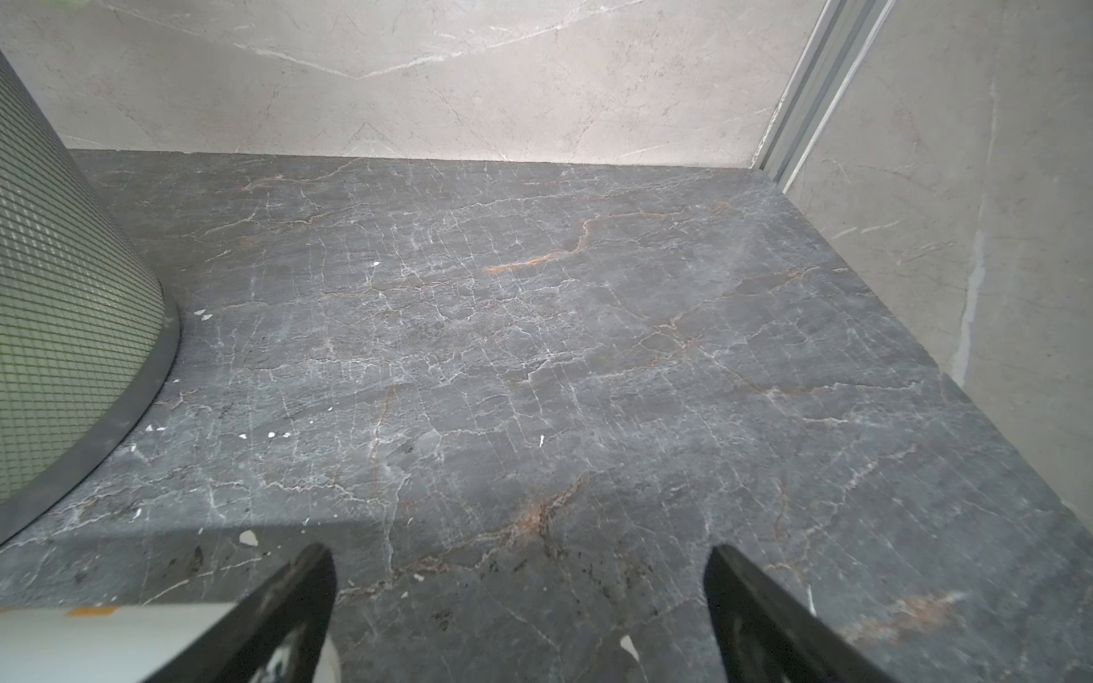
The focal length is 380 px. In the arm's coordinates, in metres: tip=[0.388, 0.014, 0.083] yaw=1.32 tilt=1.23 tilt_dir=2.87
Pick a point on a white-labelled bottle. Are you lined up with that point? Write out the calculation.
White-labelled bottle: pixel (119, 638)
Where the gripper would land if lowered vertically: (518, 623)
Gap right in the image ~ -0.100 m
Gap up in the image ~ -0.015 m
Image right, in the arm's axes = (cos(yaw), sin(yaw)) = (cos(1.32), sin(1.32)) = (0.248, 0.969)
Image up, in the arm's axes = (-sin(yaw), cos(yaw)) = (-0.969, 0.248)
Move = gap right * image right + gap up * image up = -0.100 * (0.248, 0.969) + (-0.015) * (-0.969, 0.248) = (-0.010, -0.101) m
Target = tip + move = (0.388, 0.014) + (-0.010, -0.101) = (0.378, -0.087) m
Distance to move = sqrt((-0.010)**2 + (-0.101)**2) = 0.101 m
Lined up (within 0.02 m)? 0.101 >= 0.02, so no
